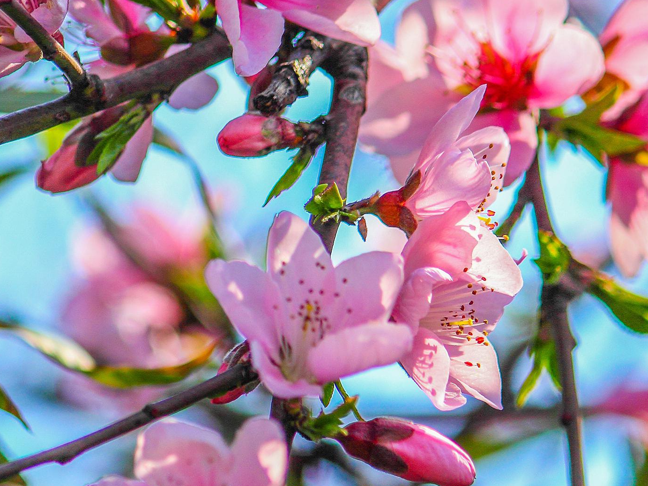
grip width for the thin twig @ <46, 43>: 2 mm
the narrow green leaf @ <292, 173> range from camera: 176 mm
